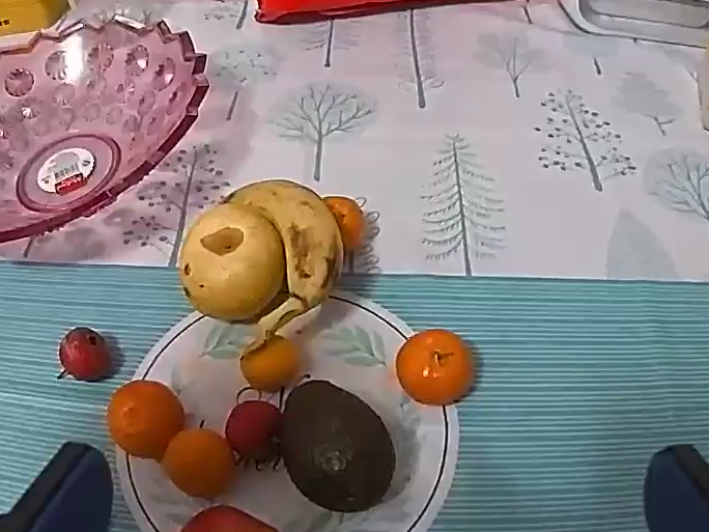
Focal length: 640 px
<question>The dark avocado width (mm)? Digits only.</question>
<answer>64</answer>
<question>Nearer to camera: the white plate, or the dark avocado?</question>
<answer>dark avocado</answer>
